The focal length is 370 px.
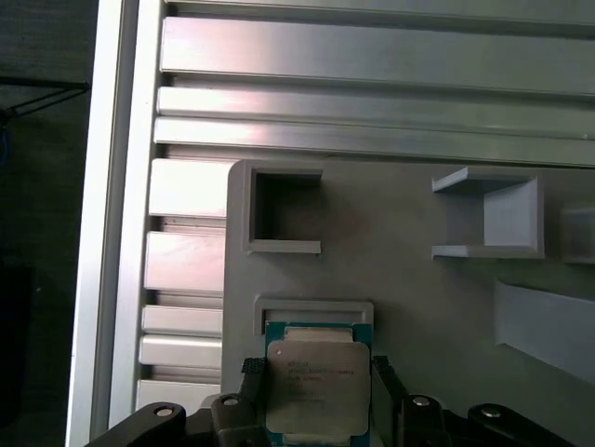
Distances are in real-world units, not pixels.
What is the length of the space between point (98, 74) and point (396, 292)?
0.658ft

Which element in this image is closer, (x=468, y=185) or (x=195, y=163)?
(x=468, y=185)

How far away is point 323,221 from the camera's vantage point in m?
0.193

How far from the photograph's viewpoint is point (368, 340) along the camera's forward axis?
15.8cm

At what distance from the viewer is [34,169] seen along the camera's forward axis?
106.4 centimetres

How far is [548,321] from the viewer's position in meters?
0.154

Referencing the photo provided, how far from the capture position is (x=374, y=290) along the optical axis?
7.52 inches

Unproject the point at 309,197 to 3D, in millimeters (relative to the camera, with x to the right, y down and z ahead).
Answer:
(7, -15, 193)

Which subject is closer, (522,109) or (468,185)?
(468,185)

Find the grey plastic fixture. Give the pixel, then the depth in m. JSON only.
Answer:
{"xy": [409, 307], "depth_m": 0.191}

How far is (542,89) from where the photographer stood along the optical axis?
202 mm

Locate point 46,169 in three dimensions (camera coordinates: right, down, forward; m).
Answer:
(-0.727, -0.167, 1.064)

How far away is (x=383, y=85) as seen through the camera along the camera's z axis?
0.203m

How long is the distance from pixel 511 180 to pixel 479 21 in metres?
0.106

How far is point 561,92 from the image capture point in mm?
202

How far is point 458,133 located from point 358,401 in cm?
14.7

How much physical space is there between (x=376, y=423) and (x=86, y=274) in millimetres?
163

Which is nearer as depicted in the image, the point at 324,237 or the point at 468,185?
the point at 468,185
